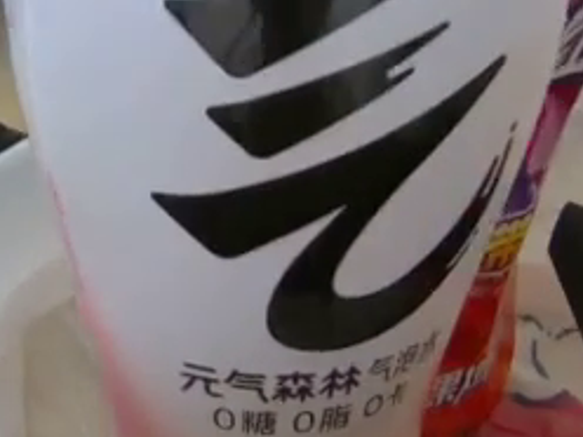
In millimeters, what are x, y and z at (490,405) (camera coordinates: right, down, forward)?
(55, 53, 222)

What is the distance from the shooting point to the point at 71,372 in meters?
0.225

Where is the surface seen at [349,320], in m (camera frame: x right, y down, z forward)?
(0.006, 0.012, 0.090)

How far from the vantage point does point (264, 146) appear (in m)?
0.074

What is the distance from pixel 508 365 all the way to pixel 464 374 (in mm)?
29

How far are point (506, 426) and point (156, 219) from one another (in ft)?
0.582

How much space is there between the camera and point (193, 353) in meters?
0.091

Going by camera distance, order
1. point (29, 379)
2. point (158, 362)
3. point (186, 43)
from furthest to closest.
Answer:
point (29, 379)
point (158, 362)
point (186, 43)

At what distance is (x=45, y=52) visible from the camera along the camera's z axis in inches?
2.84

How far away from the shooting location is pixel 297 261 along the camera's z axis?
0.082 meters

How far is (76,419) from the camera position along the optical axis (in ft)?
0.700

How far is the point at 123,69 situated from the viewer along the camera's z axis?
0.070 metres

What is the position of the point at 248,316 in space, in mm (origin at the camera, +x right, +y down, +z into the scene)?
(-5, 11, 87)

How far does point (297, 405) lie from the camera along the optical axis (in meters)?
0.098

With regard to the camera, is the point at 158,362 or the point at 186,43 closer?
the point at 186,43

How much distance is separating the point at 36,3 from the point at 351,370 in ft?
0.183

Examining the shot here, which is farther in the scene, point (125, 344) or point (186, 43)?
point (125, 344)

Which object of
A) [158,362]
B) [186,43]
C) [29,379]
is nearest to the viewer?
[186,43]

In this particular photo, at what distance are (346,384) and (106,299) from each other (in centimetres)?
3.2

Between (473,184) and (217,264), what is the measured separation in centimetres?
2.8

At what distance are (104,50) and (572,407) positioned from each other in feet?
0.676

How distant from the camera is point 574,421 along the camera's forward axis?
0.232 meters
